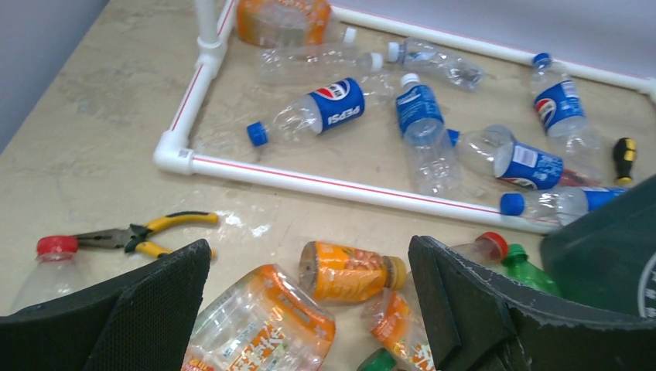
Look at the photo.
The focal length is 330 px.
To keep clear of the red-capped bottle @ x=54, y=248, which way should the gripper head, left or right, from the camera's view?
right
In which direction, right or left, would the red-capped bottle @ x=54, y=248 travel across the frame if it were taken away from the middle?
left
